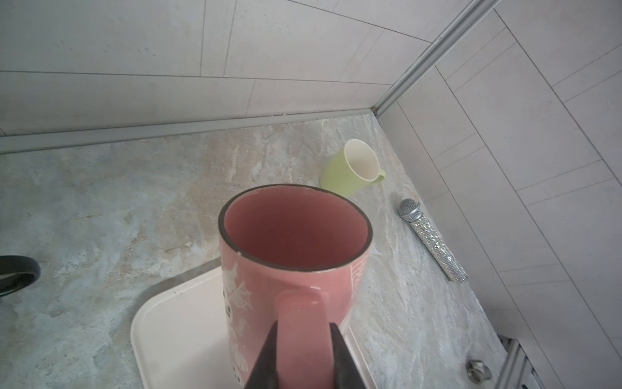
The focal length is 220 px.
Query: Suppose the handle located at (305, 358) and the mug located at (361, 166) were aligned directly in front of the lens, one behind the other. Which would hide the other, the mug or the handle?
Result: the handle
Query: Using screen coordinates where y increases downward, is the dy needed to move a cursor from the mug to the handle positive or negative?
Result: positive
